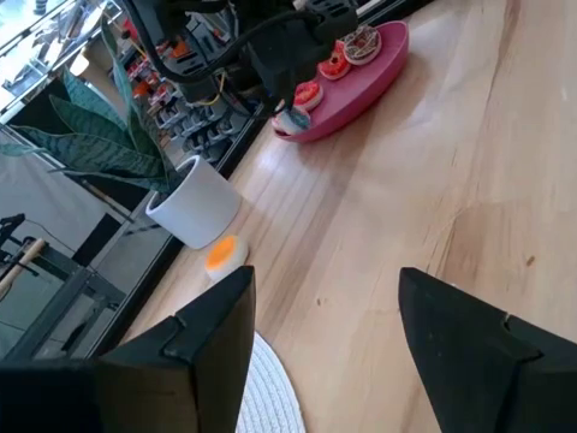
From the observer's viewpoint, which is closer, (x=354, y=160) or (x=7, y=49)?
(x=354, y=160)

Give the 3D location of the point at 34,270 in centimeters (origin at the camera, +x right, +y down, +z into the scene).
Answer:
(-156.7, 33.0, 240.0)

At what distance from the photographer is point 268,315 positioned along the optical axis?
0.975 ft

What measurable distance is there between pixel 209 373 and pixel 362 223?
23.8 cm

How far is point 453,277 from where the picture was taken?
0.208 m

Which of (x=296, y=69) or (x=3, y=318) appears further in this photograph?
(x=3, y=318)

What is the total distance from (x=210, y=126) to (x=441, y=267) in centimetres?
306.5

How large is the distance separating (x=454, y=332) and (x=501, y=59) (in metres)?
0.312

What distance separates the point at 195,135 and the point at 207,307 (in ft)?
10.959

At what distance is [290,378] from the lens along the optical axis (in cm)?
23.8

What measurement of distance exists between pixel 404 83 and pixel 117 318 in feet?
1.386

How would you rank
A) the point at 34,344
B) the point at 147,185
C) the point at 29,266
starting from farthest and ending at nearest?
1. the point at 29,266
2. the point at 34,344
3. the point at 147,185

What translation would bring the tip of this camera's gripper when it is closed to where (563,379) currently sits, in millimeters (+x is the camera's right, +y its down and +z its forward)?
(24, 1, -60)

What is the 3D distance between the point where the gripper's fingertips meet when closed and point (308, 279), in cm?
18.5

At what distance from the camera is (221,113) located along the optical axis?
2.973 m

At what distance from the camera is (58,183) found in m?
3.836

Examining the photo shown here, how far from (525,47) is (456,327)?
1.023ft

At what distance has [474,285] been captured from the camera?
196mm

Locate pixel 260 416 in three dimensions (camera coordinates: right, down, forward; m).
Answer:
(-0.017, 0.120, 0.231)

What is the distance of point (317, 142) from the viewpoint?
45.1 cm

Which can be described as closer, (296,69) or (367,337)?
(367,337)

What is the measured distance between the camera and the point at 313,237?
0.326 meters

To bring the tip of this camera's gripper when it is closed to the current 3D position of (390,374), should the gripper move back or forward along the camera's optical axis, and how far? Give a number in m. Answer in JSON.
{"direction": "forward", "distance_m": 0.086}

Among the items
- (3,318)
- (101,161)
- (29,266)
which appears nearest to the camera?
(101,161)

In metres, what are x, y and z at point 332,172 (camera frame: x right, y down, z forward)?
(0.043, -0.042, 0.378)

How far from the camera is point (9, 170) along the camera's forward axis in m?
3.643

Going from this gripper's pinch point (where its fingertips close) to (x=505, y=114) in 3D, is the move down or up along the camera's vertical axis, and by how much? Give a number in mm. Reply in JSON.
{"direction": "up", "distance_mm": 90}
